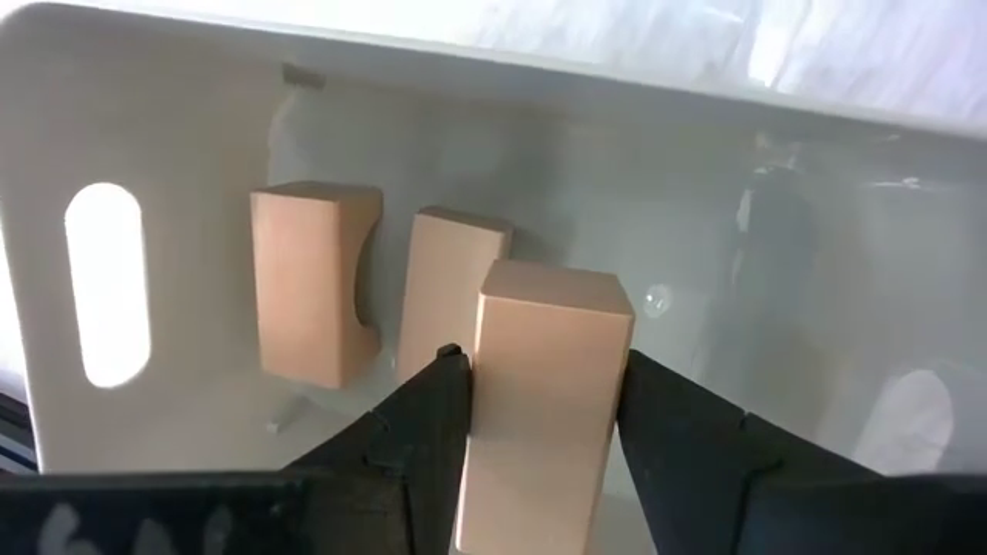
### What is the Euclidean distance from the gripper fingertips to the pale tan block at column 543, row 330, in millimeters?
18 millimeters

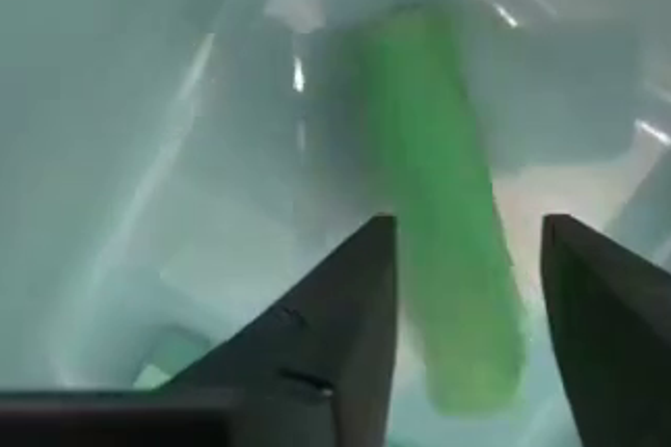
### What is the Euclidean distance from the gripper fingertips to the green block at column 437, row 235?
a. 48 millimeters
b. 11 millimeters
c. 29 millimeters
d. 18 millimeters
c.

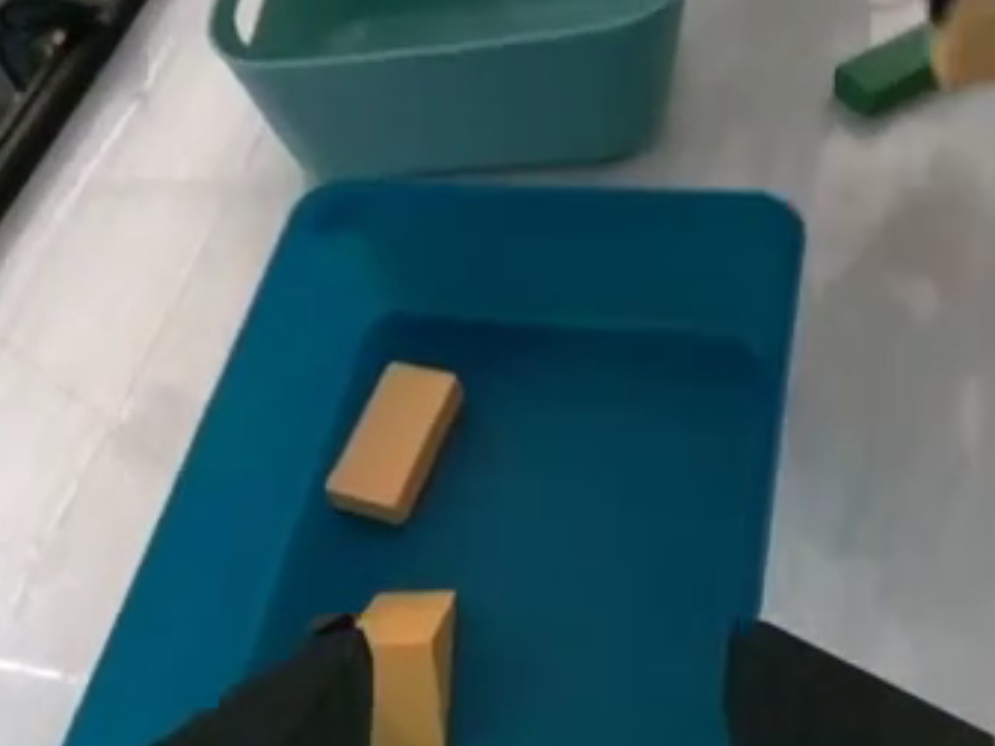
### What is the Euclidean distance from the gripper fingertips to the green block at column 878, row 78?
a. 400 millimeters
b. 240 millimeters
a.

